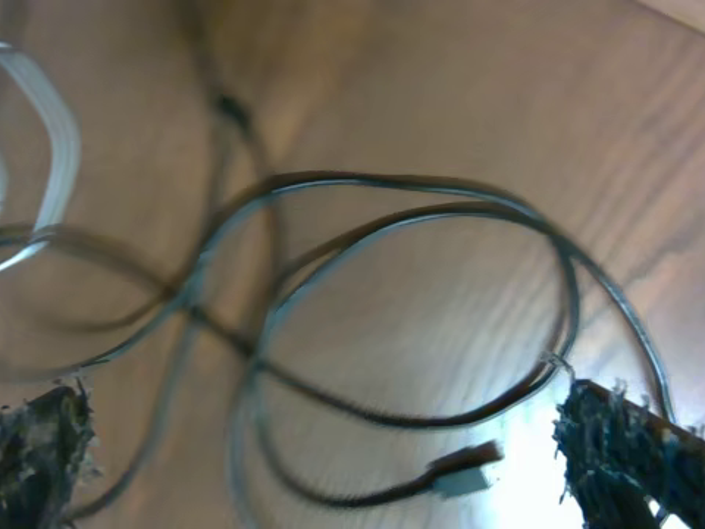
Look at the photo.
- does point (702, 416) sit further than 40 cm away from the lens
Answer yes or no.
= no
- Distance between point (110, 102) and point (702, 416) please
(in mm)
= 350
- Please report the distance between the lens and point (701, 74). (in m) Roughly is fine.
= 0.23
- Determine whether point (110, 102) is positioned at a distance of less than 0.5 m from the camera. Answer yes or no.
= yes
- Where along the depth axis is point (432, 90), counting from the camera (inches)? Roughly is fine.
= 10
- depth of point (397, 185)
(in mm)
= 249
